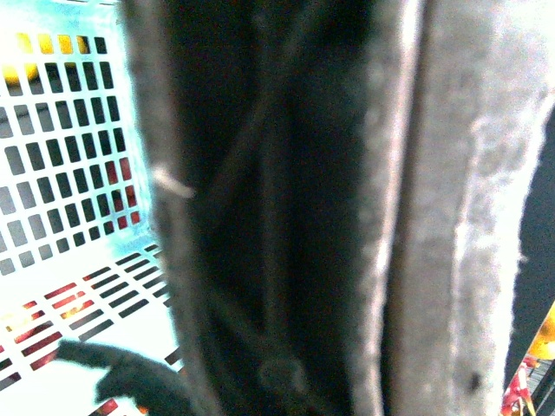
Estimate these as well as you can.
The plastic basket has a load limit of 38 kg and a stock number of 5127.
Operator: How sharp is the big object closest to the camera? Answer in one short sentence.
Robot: It is blurry and out of focus.
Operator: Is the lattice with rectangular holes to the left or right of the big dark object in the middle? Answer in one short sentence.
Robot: The lattice is to the left of the big dark object.
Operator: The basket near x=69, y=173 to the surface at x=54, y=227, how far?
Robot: Roughly 4.7 centimetres.
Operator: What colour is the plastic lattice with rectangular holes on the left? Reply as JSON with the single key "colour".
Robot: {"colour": "pale turquoise"}
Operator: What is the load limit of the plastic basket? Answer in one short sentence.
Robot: The basket's load limit is 38 kg.
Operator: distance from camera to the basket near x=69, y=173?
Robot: Roughly 28.6 centimetres.
